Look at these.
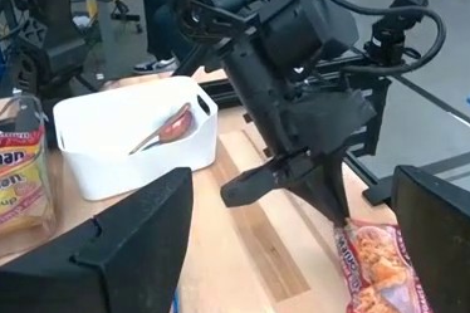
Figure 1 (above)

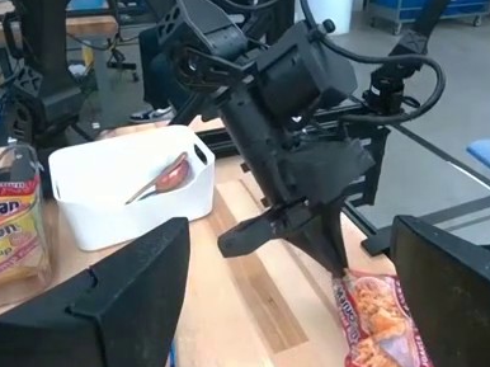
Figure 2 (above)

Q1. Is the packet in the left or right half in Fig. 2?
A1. right

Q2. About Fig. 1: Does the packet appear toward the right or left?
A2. right

